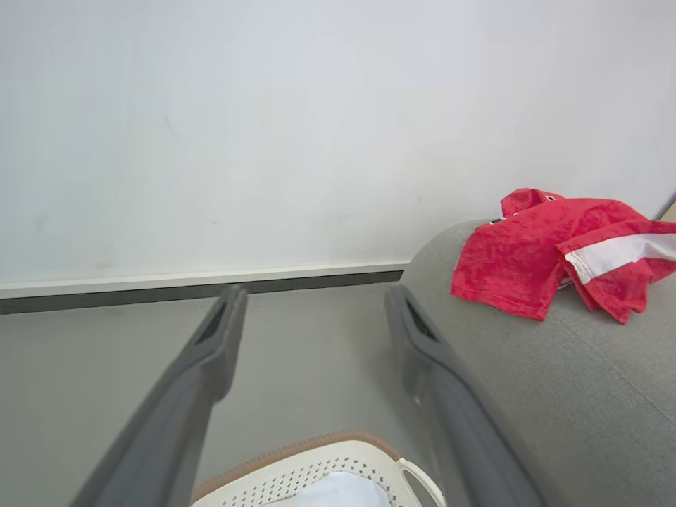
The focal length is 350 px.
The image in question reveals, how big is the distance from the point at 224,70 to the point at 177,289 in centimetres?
43.8

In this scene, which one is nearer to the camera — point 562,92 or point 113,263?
point 113,263

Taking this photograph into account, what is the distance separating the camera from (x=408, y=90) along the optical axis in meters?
0.674

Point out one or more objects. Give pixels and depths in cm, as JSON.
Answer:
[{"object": "seat", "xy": [631, 408], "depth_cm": 37.8}, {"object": "jersey", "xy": [533, 261], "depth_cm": 47.9}, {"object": "basket", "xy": [308, 460], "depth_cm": 41.6}]

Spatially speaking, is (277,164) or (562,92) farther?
(562,92)

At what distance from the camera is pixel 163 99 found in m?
0.505

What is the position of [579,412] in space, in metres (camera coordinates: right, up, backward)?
(0.280, -0.186, -0.405)

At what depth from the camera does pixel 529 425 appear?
0.446 m

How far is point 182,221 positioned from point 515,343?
1.923ft

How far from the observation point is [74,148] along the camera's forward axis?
488 mm

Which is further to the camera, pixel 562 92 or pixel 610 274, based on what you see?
pixel 562 92

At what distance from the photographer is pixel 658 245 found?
1.488 feet

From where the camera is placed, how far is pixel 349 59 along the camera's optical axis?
59.5 centimetres

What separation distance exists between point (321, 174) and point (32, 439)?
64.9 cm

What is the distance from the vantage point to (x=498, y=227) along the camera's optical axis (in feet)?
1.658

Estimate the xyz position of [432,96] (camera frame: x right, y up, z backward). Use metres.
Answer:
(0.186, 0.310, -0.706)

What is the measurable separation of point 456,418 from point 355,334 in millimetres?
737

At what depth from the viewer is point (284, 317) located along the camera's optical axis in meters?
0.766
